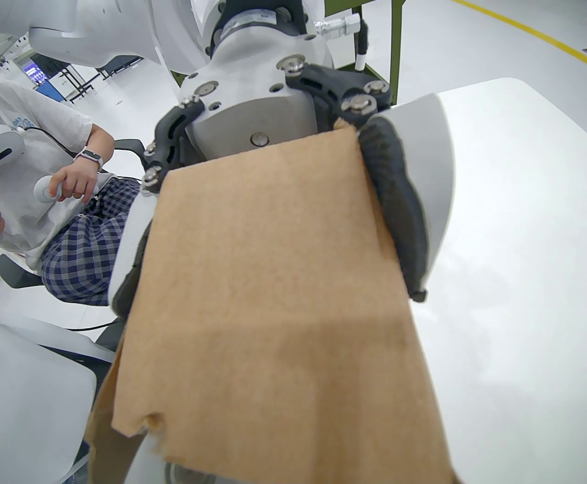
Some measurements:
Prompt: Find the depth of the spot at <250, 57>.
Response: 97 millimeters

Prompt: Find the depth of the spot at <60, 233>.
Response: 536 millimeters

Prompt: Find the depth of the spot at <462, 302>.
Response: 226 millimeters

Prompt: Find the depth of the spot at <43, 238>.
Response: 513 millimeters

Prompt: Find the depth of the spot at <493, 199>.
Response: 269 millimeters

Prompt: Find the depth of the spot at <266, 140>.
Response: 95 millimeters

